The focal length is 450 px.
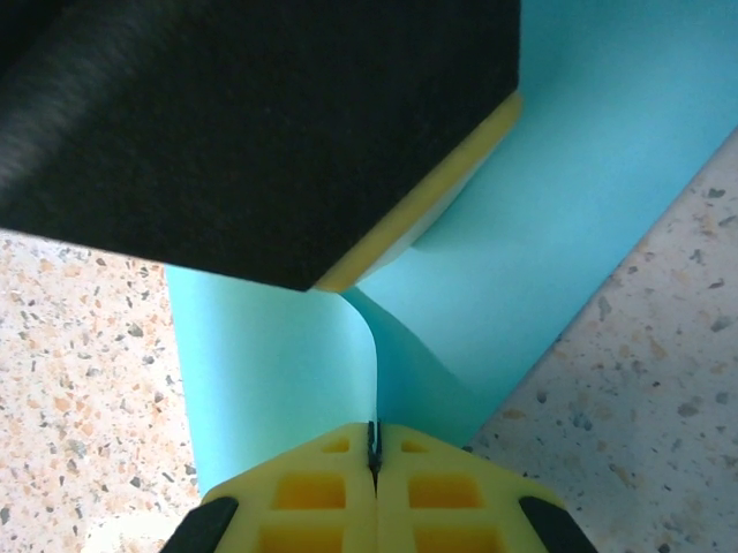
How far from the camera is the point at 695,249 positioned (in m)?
0.081

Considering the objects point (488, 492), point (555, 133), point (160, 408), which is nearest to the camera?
point (488, 492)

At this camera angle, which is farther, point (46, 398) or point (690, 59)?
point (46, 398)

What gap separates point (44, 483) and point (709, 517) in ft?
0.526

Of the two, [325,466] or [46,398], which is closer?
[325,466]

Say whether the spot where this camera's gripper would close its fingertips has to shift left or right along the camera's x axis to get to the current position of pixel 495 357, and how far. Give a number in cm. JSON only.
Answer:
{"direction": "right", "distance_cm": 2.4}

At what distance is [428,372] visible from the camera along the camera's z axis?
9.4 centimetres

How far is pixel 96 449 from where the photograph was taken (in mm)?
120

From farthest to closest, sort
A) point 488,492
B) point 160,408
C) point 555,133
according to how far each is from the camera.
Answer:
point 160,408, point 555,133, point 488,492

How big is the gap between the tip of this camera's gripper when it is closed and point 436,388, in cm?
1.7

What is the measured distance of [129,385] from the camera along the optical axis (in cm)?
11.6

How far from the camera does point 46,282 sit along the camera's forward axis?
122mm

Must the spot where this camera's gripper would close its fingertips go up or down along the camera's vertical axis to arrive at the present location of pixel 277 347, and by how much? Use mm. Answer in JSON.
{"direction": "up", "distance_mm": 20}

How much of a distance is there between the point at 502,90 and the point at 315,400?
0.243 feet

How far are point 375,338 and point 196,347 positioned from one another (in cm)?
4.4

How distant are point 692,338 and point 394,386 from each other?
5.7cm

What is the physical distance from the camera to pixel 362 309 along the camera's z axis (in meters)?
0.097

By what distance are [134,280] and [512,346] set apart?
93 millimetres

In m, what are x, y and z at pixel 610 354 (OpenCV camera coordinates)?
(0.046, 0.014, 0.086)

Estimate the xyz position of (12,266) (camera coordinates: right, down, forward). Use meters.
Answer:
(-0.101, -0.004, 0.126)

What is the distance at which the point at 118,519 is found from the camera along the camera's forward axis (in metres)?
0.119

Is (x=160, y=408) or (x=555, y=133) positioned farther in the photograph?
(x=160, y=408)

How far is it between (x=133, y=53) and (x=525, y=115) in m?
0.074

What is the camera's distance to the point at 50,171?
0.034m

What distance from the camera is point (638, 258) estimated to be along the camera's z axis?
84mm

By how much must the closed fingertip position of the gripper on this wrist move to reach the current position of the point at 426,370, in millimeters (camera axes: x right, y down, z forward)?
(10, -16, 1)

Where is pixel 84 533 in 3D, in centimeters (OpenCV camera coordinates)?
(-7.8, 6.9, 12.2)
